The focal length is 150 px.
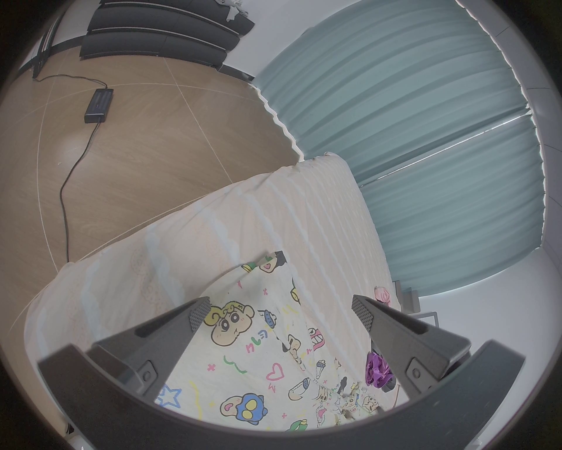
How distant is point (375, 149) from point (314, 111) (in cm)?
68.3

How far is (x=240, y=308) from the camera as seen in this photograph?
132 mm

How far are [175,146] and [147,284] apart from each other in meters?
0.715

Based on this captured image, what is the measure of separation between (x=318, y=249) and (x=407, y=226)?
1.525 metres

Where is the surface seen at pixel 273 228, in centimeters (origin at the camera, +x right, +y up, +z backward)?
(-1.2, -0.6, -24.1)

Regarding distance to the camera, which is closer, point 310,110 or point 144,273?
point 144,273

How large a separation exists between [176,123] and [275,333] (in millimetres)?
932

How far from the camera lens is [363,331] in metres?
0.391

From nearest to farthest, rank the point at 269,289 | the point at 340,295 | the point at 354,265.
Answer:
the point at 269,289
the point at 340,295
the point at 354,265

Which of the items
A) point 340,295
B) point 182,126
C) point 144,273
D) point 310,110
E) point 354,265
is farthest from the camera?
point 310,110

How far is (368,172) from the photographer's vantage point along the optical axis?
127.4 cm

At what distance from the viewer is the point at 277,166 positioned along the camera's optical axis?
1.151 m

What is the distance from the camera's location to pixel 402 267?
1472mm

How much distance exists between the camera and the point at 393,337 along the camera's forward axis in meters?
0.049

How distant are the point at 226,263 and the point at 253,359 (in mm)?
106

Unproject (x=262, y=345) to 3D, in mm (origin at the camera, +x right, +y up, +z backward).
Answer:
(-18, -125, -131)

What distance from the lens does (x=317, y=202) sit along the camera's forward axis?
1.305 ft

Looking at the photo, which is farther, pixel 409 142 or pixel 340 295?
pixel 409 142

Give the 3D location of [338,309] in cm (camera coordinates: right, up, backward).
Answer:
(13.3, -19.4, -31.0)

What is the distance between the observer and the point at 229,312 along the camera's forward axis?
12.4cm

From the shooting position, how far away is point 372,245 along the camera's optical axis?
0.813 meters

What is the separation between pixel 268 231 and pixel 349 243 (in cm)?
36.5

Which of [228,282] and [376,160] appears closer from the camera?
[228,282]
